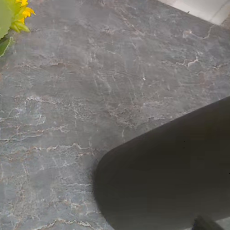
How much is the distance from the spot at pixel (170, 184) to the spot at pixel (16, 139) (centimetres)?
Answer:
Approximately 16.7 cm.
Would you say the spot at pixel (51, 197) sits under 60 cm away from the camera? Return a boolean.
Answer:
true
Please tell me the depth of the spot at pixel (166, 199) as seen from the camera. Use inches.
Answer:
I'd estimate 11.7 in.
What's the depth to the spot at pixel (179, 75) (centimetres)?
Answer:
Somewhere near 55.1 cm.
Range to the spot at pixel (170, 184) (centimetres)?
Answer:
The spot at pixel (170, 184) sits about 28.7 cm away.
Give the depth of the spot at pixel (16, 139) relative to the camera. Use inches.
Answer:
13.5 in, roughly.
